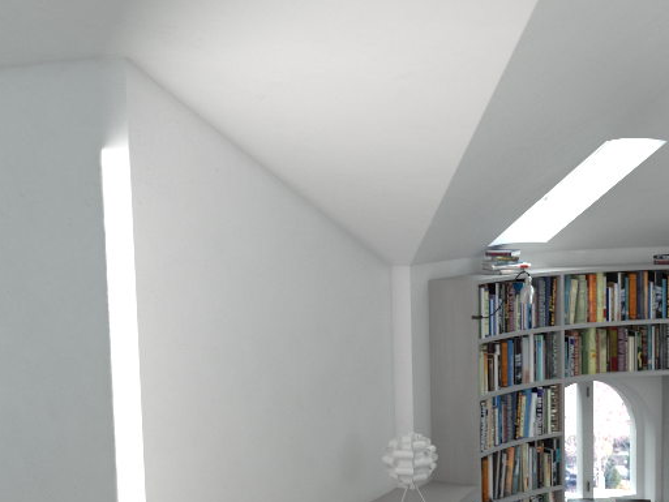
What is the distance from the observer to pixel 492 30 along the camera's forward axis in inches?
175

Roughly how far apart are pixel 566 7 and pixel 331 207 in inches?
98.1

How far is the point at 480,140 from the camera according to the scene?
554cm

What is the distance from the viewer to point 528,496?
809 cm

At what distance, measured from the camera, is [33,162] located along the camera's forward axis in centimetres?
552

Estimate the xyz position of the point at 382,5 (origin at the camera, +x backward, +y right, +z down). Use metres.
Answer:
(-4.41, 0.18, -0.92)

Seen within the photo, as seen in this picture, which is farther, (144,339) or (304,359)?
(304,359)

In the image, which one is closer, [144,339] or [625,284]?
[144,339]

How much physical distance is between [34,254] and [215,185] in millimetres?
956

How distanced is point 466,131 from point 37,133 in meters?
2.02

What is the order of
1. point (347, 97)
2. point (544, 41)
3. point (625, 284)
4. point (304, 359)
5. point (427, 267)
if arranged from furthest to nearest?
point (625, 284) → point (427, 267) → point (304, 359) → point (347, 97) → point (544, 41)

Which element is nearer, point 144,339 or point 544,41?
point 544,41

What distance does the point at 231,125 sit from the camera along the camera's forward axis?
576 centimetres

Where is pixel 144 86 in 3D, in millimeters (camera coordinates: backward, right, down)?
(-5322, -874, -752)

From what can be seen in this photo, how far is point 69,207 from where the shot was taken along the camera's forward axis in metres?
5.42

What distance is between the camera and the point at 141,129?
5304mm

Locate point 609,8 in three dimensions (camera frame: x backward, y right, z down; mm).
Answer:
(-4745, 1107, -975)

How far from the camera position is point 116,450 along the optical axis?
5.38m

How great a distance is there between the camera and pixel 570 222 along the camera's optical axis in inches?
323

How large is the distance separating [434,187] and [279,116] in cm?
100

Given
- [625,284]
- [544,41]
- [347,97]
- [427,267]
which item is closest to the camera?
[544,41]

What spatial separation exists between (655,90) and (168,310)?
307 centimetres

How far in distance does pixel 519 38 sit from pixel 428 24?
0.35 metres
